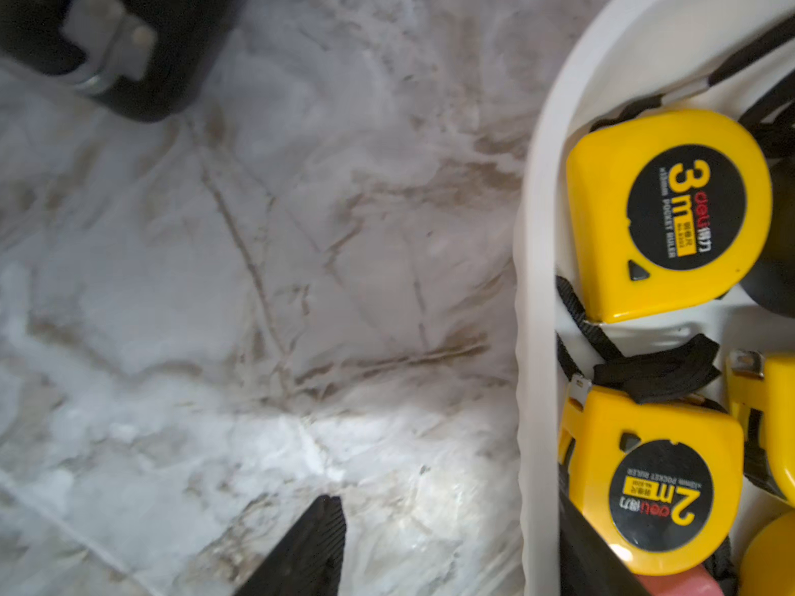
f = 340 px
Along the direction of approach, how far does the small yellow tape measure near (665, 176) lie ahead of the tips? That'd be 0.044 m.
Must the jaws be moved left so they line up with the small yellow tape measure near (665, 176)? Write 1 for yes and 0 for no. 0
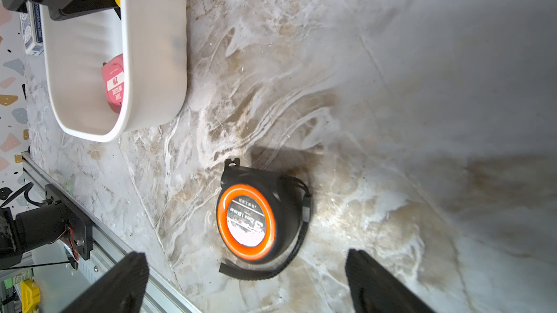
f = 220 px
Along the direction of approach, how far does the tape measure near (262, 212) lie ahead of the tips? That'd be 0.038 m.
